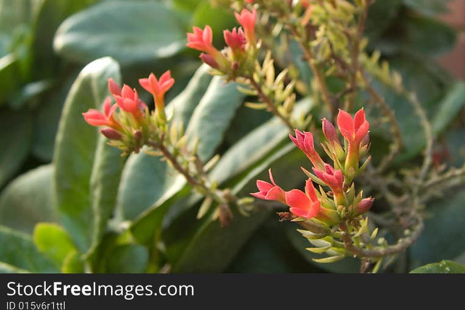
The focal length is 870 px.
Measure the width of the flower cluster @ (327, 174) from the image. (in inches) 1.6
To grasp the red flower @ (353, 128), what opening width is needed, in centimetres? 0.9
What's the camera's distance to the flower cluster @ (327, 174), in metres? 0.269
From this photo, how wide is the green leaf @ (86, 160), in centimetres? 3.4
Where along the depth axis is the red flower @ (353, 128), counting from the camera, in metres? 0.271
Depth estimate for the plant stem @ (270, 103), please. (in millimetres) 353
